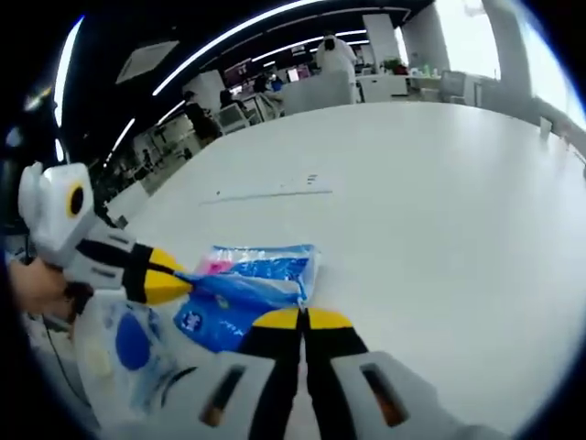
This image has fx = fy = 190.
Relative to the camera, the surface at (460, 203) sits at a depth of 17.5 cm.
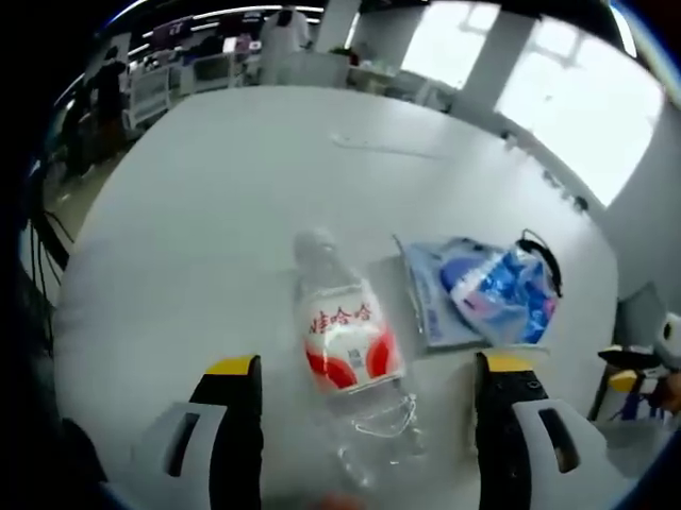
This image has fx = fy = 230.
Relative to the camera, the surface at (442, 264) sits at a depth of 22.1 cm.
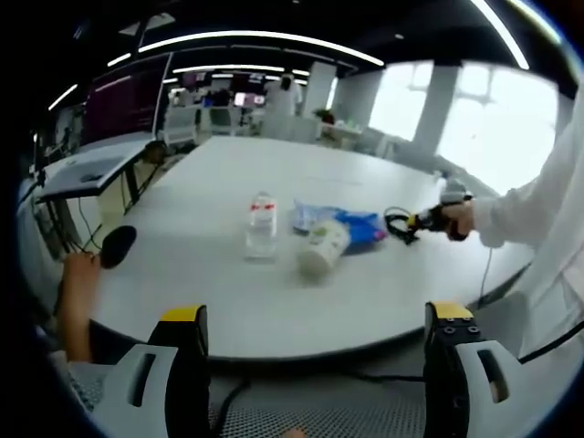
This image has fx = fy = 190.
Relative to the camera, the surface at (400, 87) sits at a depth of 298.1 cm.
